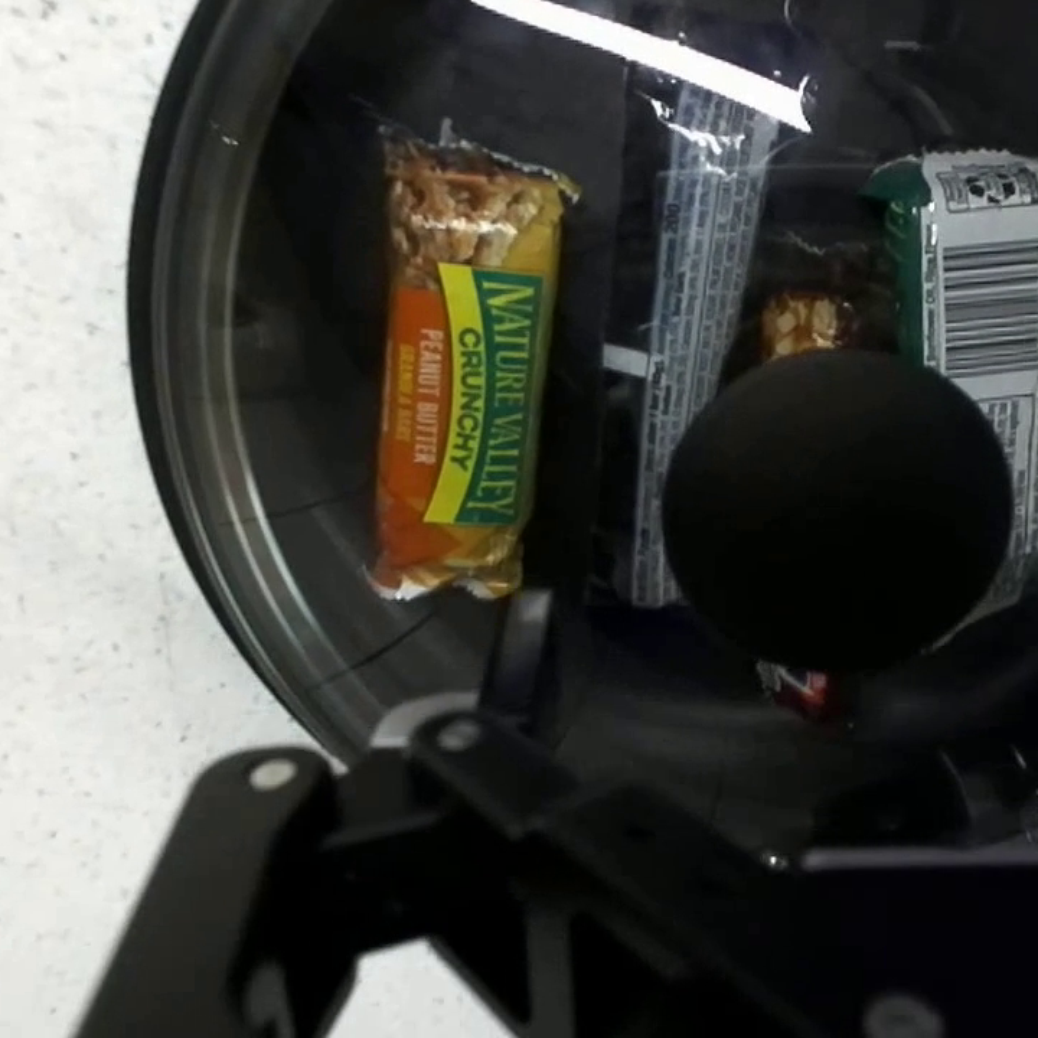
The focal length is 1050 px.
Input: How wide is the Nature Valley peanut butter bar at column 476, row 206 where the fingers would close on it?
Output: 0.039 metres.
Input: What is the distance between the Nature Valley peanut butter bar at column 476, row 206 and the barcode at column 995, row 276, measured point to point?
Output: 0.126 metres.
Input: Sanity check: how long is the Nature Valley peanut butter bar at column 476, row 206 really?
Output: 0.113 metres.
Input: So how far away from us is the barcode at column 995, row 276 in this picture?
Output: 0.255 metres.
